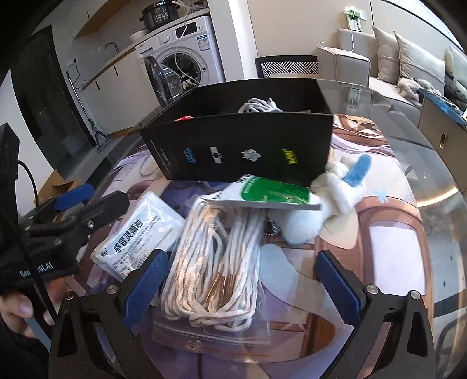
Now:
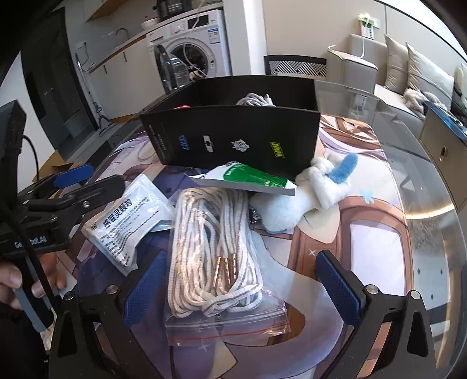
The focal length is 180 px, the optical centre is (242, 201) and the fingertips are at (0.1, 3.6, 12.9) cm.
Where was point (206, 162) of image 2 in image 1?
[215, 174]
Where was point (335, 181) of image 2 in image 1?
[351, 184]
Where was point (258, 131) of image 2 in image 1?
[268, 138]
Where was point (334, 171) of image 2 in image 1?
[349, 175]
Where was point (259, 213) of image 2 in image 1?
[278, 226]
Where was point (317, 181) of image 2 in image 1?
[336, 187]
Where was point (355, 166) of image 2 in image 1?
[369, 167]
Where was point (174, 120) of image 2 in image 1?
[176, 132]
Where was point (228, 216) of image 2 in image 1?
[238, 234]
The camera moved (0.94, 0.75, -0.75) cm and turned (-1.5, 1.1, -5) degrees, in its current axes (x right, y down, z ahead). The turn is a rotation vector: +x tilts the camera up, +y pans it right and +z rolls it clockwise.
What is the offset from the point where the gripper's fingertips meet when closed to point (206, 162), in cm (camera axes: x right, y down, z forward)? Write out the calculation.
In image 1: (215, 174)
Lens distortion: small
Corrected for the turn = (215, 174) rotated by (1.5, -1.1, 5) degrees = (214, 167)
Shift in x = 214 - 206 = 8 px, too small to triangulate
Estimated depth ~ 18.2 cm
Right of the camera ~ -3.7 cm
Down from the camera ~ -4.2 cm
From the fingertips = (right, down, depth) - fingertips = (-3.7, -4.2, 18.2) - (0.1, 3.6, 12.9) = (-3.8, -7.8, 5.3) cm
Would the fingertips close on that exact spot? no
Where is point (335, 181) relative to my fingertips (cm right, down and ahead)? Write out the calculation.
In image 1: (351, 184)
Lens distortion: too large to triangulate
Estimated depth ~ 13.5 cm
Right of the camera ~ 7.8 cm
Down from the camera ~ -1.7 cm
From the fingertips = (right, down, depth) - fingertips = (7.8, -1.7, 13.5) - (0.1, 3.6, 12.9) = (7.7, -5.3, 0.6) cm
Would the fingertips close on that exact spot? no
